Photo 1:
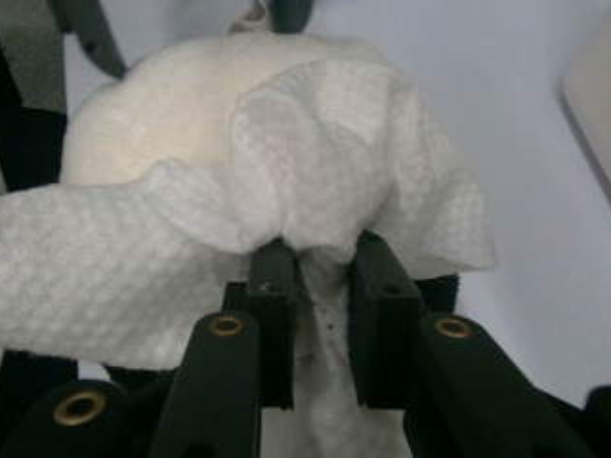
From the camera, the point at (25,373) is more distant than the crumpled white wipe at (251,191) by 18.0cm.
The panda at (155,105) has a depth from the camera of 13.5cm.
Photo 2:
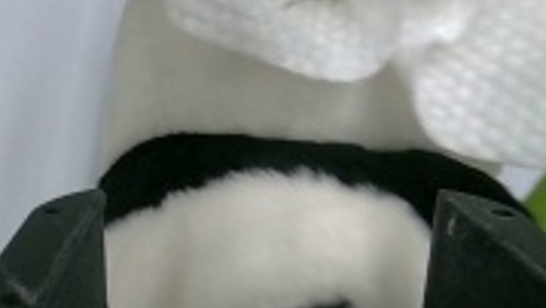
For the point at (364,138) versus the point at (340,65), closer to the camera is the point at (340,65).
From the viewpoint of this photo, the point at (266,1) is 13.7cm away.
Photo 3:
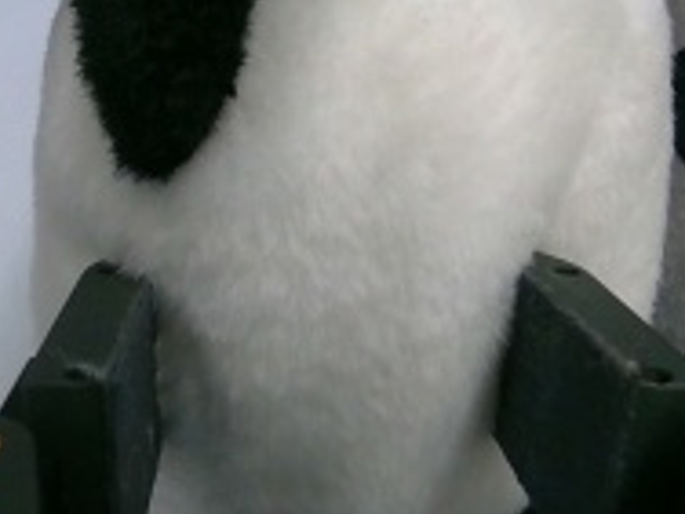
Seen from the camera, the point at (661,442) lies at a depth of 7.9cm.
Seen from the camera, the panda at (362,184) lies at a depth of 11.6cm.
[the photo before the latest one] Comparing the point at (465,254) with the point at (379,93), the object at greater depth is the point at (379,93).
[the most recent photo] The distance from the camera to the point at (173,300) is 9.9cm.
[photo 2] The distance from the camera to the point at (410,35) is 13.8cm.
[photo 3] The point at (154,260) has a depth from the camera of 9.9cm.
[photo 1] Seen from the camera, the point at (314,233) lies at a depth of 8.9cm.
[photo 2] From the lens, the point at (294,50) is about 13.8cm away.
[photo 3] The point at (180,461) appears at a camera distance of 11.5cm.
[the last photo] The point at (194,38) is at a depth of 11.7cm.
